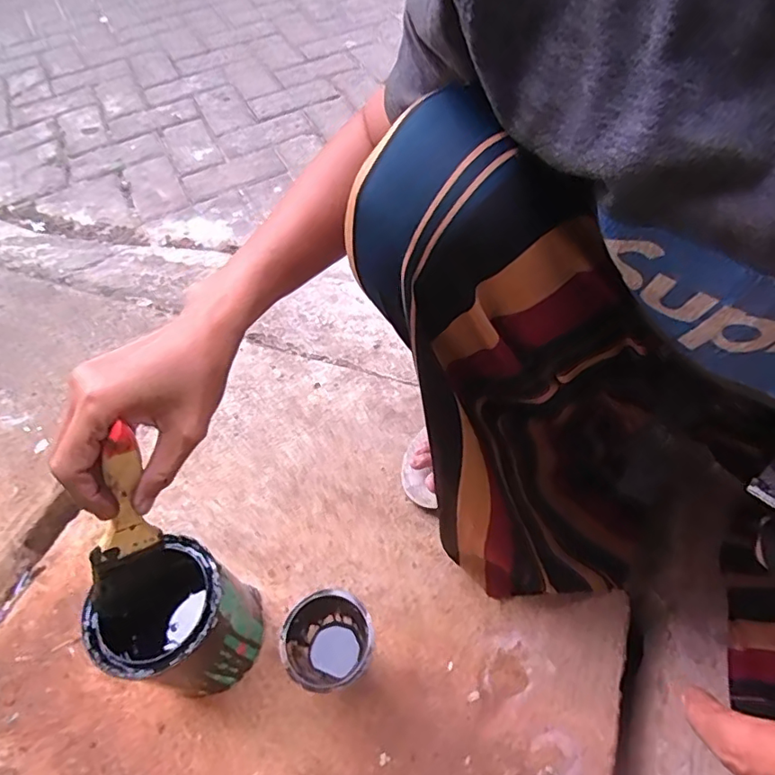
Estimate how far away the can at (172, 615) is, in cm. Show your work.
Edges: (81, 615), (263, 615)
Actual size across the line of sight ≈ 15.6 cm
Size in pixels = 263 − 81 = 182 px
Focal length ≈ 540 px
Distance = focal length × actual size / size in pixels = 540 × 15.6 / 182 = 46.3 cm
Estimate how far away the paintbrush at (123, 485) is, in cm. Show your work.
Edges: (115, 422), (99, 578)
Actual size across the line of sight ≈ 9.5 cm
Size in pixels = √((115 − 99)² + (578 − 422)²) = 157 px
Distance = focal length × actual size / size in pixels = 540 × 9.5 / 157 = 32.7 cm
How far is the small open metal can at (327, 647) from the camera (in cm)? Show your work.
Edges: (327, 589), (327, 692)
Actual size across the line of sight ≈ 8.7 cm
Size in pixels = 692 − 589 = 103 px
Distance = focal length × actual size / size in pixels = 540 × 8.7 / 103 = 45.6 cm
